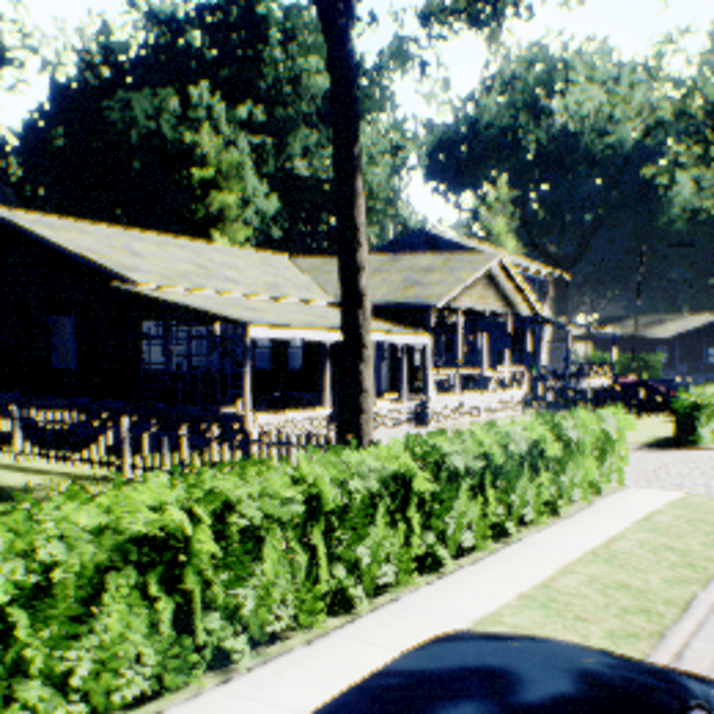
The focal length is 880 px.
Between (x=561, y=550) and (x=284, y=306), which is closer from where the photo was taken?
(x=561, y=550)

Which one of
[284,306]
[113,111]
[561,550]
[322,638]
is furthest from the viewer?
[113,111]

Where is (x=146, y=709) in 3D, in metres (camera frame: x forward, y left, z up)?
(6.84, 1.72, -2.88)

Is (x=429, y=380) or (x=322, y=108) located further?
(x=322, y=108)

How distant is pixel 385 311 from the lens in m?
38.0

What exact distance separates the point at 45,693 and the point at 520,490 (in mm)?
9084

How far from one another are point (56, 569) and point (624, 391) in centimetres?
3795

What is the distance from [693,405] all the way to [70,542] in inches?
996

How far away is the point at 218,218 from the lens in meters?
59.2

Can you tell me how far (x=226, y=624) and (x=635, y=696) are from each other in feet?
15.9

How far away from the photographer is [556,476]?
1544cm

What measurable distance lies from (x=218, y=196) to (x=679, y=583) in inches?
2004

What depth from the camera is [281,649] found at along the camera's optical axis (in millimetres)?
8317

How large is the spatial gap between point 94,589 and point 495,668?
3.81 meters

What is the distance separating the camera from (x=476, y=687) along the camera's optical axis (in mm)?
3570

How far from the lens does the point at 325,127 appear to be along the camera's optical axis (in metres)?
73.4

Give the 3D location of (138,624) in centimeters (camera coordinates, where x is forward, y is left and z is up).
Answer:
(687, 175, -216)

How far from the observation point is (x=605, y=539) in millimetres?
13671

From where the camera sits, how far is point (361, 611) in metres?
9.62

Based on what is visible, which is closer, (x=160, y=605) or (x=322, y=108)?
(x=160, y=605)

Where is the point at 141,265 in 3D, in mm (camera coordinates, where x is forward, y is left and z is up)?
(28706, 6518, 2505)

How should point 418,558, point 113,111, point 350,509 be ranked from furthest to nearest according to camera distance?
1. point 113,111
2. point 418,558
3. point 350,509

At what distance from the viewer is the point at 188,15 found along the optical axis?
6958cm
